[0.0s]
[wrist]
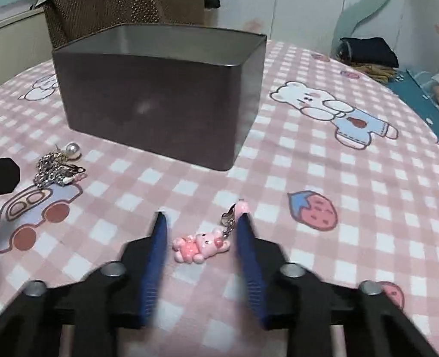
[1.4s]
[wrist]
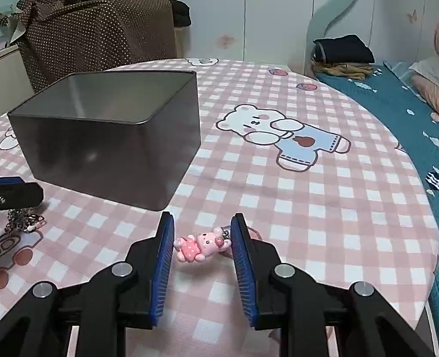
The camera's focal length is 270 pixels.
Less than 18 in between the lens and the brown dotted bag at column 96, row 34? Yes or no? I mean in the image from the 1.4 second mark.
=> No.
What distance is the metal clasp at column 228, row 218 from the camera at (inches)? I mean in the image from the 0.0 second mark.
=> 5.5 in.
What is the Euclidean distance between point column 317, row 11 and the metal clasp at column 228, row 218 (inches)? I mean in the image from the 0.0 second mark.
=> 60.3 in.
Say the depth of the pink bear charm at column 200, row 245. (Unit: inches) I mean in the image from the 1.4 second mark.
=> 4.8 in.
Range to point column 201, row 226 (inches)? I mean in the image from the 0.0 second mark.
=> 5.3 in.
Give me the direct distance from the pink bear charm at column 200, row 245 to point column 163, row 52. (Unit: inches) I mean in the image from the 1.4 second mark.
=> 42.6 in.
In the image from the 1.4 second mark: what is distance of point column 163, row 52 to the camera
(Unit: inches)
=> 40.1 in.
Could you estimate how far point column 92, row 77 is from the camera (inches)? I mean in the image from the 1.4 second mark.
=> 8.3 in.
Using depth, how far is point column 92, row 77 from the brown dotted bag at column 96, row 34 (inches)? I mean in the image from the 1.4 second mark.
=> 26.3 in.
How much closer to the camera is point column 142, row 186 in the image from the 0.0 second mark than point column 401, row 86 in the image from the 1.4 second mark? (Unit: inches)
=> 38.9 in.
